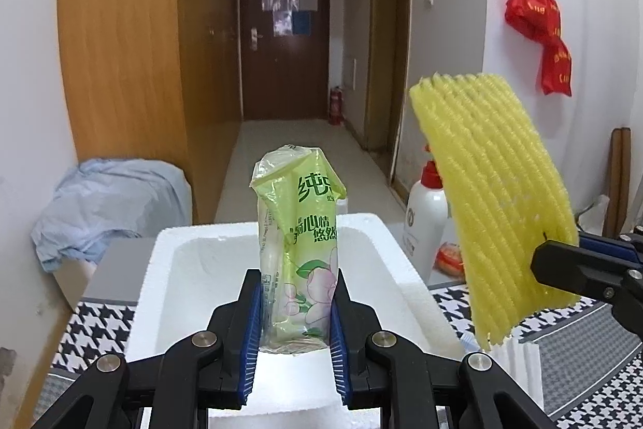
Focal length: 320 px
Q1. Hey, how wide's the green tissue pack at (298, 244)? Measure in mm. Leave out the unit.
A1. 28

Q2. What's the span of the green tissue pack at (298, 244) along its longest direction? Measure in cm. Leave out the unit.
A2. 7.5

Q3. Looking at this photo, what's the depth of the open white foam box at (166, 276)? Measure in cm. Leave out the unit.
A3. 19.6

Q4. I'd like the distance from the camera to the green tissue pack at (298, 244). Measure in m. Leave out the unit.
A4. 0.109

